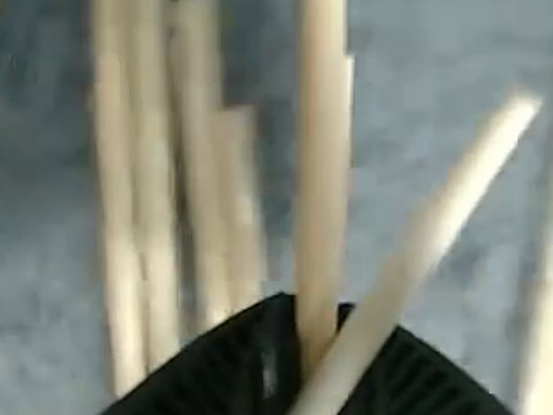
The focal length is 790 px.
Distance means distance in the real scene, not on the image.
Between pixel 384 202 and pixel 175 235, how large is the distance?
3.8 cm

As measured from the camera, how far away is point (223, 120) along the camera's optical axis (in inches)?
5.64

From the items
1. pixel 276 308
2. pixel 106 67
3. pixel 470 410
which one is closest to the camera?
pixel 470 410

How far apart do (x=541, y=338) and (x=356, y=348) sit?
0.049 m

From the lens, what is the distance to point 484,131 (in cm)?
14.2

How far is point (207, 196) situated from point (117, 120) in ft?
0.067

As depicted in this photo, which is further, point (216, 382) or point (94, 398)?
point (94, 398)

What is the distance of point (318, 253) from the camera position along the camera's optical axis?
12.1 cm

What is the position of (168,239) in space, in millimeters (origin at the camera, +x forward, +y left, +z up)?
(148, 19, -6)

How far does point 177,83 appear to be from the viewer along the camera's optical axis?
0.143 metres

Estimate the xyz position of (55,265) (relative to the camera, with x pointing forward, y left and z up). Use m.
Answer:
(0.149, 0.039, -0.010)

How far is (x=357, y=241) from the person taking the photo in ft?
0.483

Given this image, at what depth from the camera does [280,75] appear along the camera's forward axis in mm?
141

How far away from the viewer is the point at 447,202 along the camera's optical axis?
0.142 metres

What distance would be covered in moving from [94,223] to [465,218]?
0.067 m

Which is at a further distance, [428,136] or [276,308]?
[428,136]

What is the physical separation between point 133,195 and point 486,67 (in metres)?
0.068

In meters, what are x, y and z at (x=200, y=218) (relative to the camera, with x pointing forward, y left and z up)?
(0.147, 0.014, -0.002)

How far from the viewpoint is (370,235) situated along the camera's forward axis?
14.7 cm

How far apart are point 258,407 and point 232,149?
5.0 cm

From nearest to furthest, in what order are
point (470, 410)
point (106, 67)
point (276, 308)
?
1. point (470, 410)
2. point (276, 308)
3. point (106, 67)

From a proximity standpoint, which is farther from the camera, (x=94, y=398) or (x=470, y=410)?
(x=94, y=398)

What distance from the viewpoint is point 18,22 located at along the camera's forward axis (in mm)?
141
